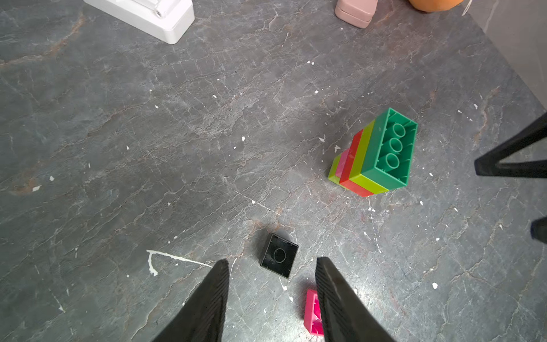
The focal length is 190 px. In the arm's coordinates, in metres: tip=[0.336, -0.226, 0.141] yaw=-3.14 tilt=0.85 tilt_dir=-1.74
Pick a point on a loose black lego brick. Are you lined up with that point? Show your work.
Loose black lego brick: pixel (278, 256)
Going straight down, the gripper lands at: (251, 255)
Gap right in the image ≈ 0.027 m
Gap up in the image ≈ 0.000 m
Image right, in the arm's axes = (cos(yaw), sin(yaw)) = (cos(-3.14), sin(-3.14)) = (-1.000, -0.002)
Image up, in the arm's axes = (-sin(yaw), cos(yaw)) = (0.002, -1.000)
Move = gap right × image right + gap up × image up = 0.027 × (-1.000, -0.002) + 0.000 × (0.002, -1.000) = (-0.027, 0.000) m
Goal = tip + move = (0.336, -0.226) + (-0.027, 0.000) = (0.309, -0.226) m
Distance to move = √((-0.027)² + 0.000²) = 0.027 m
Lined up (within 0.02 m)? 0.027 ≥ 0.02, so no
